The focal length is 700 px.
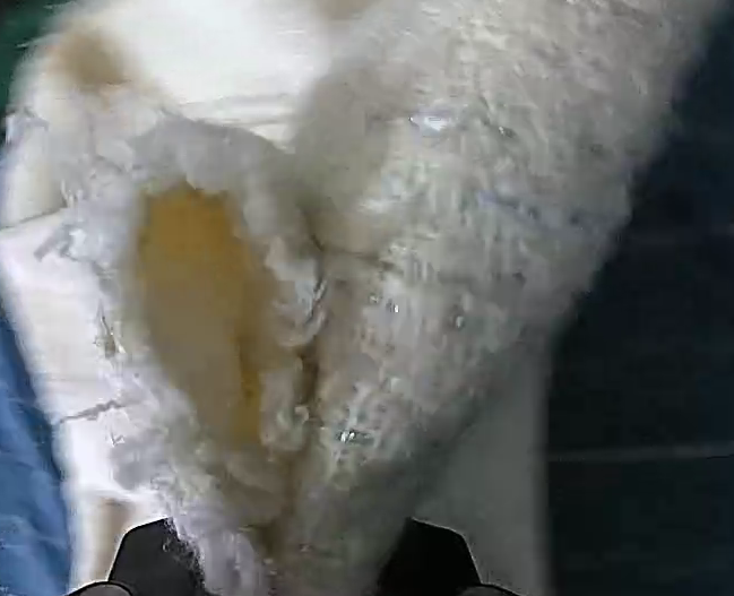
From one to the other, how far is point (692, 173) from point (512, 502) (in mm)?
101

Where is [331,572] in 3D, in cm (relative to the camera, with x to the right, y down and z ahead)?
(-0.4, 3.4, 8.2)

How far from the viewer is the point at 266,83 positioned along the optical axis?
0.236 m

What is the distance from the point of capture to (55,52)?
327mm

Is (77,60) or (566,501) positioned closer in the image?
(566,501)

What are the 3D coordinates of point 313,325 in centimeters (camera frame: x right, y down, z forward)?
(-0.6, 0.3, 8.4)

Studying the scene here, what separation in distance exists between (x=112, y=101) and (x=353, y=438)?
272 mm

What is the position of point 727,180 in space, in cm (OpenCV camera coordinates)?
(9.4, -2.9, 16.2)

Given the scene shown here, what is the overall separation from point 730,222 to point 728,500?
7.5cm

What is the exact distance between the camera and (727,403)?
6.62 inches

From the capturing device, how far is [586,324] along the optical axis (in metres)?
0.194

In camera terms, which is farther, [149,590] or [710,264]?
[710,264]

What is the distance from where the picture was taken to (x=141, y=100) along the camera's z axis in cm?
28.8

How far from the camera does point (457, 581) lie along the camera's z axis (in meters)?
0.081

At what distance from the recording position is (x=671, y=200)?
0.173 meters

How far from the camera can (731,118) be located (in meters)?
0.158

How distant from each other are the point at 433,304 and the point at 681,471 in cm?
13.3

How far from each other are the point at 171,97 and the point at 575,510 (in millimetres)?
219

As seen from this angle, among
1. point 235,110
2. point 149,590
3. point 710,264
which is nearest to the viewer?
point 149,590

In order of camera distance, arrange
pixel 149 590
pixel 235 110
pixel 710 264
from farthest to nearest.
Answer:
pixel 235 110
pixel 710 264
pixel 149 590

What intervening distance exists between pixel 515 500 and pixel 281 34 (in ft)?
0.557

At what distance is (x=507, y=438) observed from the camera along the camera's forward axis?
0.613 ft
